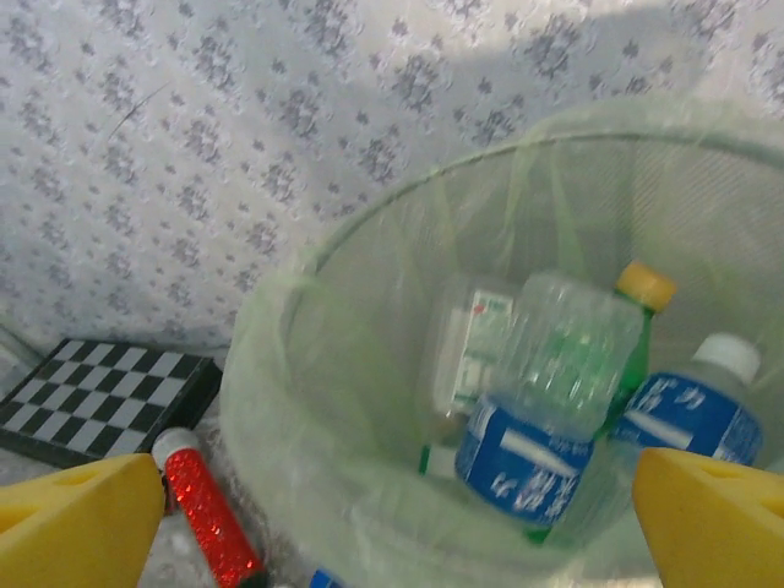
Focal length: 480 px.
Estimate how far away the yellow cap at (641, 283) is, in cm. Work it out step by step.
Real size ≈ 3.0 cm
Edges: (623, 272), (669, 301)
Apparent size = √((669 - 623)² + (301 - 272)²) = 54 px
Depth = focal length × real size / apparent size = 480 × 3.0 / 54 = 26.7 cm
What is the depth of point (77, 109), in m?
0.49
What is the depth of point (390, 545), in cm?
15.2
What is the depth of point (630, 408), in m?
0.26
